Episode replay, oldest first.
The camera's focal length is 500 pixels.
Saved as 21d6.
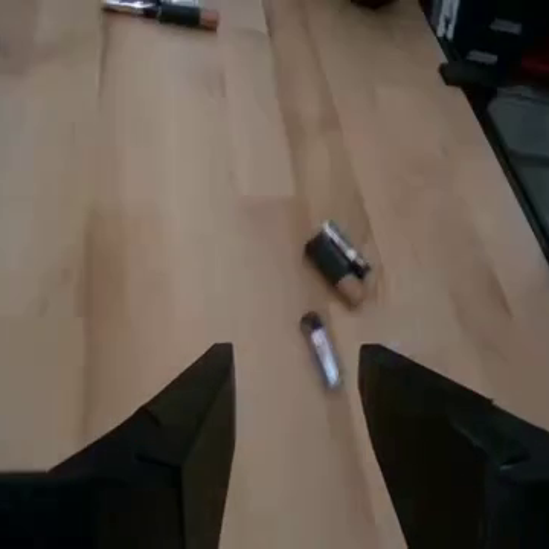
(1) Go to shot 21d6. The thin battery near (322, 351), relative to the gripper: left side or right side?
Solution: For the thin battery near (322, 351), it's right.
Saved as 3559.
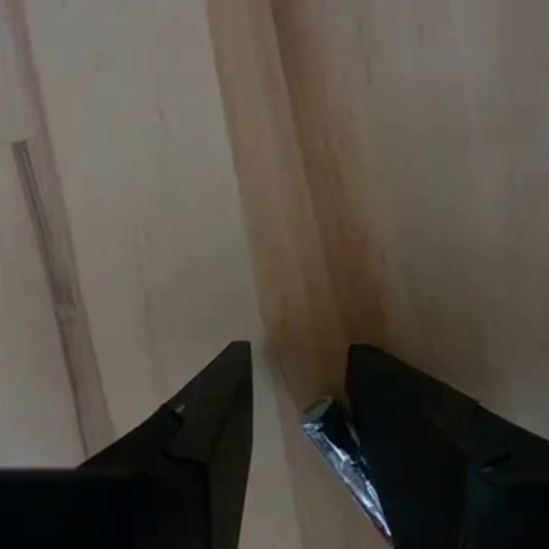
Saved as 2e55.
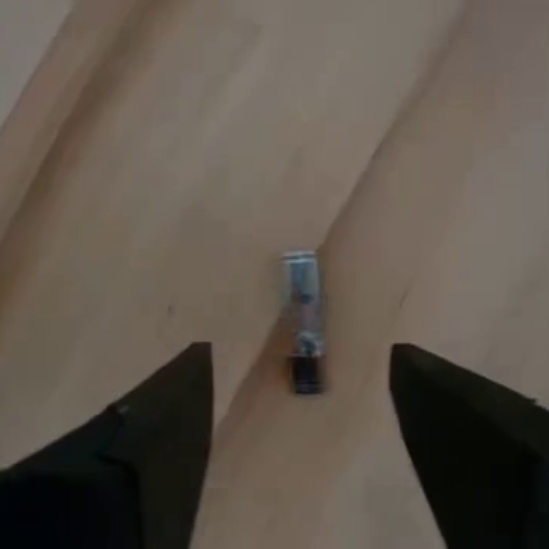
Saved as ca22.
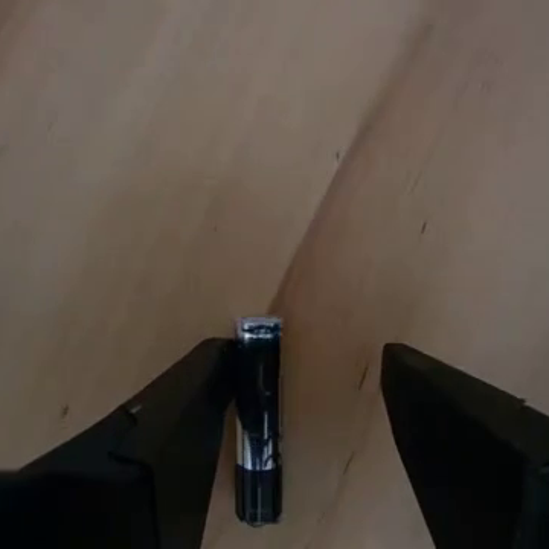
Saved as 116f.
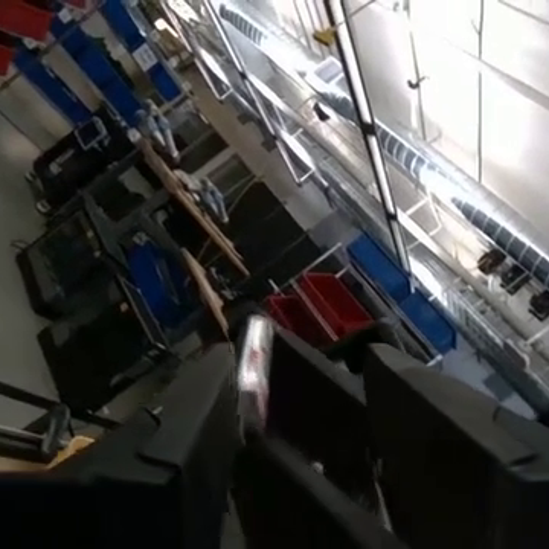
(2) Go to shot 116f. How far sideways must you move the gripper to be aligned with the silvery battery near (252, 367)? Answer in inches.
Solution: Probably 0.4 in to the left.
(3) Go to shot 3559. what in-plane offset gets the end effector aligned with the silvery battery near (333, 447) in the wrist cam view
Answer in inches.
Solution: Move 0.2 in to the right and 0.5 in down.
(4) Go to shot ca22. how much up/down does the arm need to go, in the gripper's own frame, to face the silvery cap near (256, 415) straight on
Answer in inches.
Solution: Move 0.1 in down.
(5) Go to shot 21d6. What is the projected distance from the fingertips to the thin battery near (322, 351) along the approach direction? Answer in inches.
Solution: 5.9 in more.
